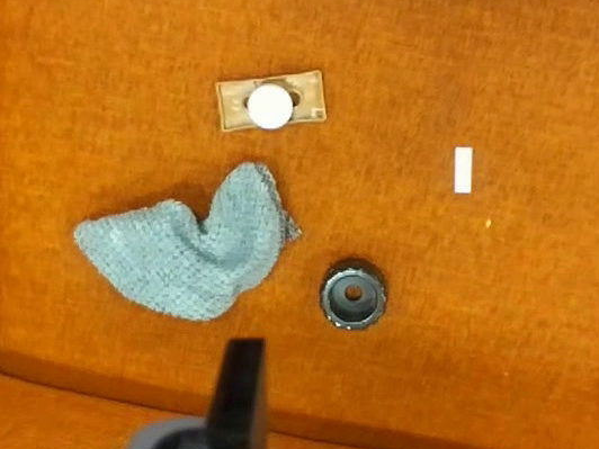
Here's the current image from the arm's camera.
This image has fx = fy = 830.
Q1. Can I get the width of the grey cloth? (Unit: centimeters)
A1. 10.6cm

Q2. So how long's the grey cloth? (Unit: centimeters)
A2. 16.4cm

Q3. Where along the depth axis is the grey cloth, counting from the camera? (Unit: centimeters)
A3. 68.7cm

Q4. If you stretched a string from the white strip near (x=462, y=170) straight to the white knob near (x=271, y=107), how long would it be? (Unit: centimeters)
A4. 17.3cm

